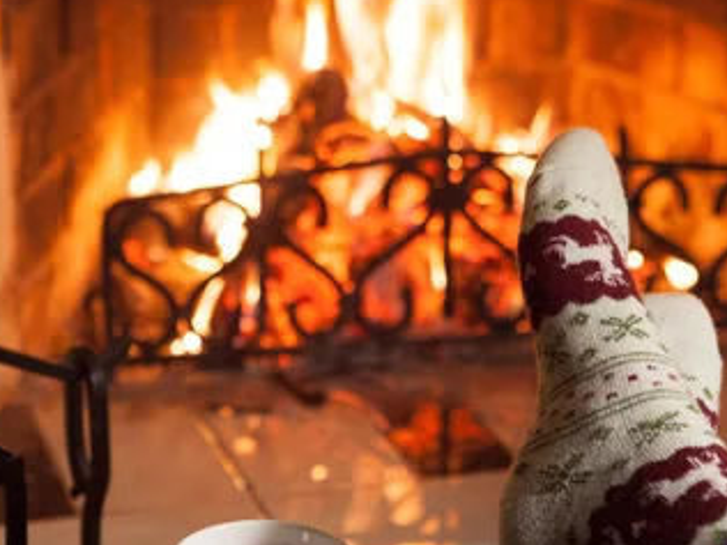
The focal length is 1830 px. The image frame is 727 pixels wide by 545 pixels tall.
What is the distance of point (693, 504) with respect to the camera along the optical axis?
0.66 m

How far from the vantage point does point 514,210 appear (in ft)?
6.05

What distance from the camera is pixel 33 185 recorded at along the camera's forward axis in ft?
5.81

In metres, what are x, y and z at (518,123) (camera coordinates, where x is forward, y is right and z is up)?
(2.08, 0.17, 0.17)

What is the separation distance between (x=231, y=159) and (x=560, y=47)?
41 centimetres

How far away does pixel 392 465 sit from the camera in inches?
63.3

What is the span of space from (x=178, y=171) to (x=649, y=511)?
52.1 inches

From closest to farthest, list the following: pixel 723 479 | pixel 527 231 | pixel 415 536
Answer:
pixel 723 479 < pixel 527 231 < pixel 415 536

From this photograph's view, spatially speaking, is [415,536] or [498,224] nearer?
[415,536]

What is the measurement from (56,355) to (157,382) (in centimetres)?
12

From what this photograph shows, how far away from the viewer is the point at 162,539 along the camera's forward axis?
1.46 m

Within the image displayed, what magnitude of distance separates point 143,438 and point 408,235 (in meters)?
0.32

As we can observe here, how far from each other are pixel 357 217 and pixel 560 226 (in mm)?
1070

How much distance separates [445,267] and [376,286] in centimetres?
11

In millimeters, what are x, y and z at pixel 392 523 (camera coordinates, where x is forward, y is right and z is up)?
(1500, 24, -205)

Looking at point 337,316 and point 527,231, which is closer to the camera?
point 527,231

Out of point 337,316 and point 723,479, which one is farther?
point 337,316

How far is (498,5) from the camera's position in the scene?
2.04m

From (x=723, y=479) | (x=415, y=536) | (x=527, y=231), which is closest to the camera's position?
(x=723, y=479)

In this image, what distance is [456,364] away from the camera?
184 centimetres

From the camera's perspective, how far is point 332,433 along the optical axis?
1.67 meters

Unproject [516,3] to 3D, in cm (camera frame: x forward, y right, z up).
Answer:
(205, 17, 30)

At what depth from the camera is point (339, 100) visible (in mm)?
1881
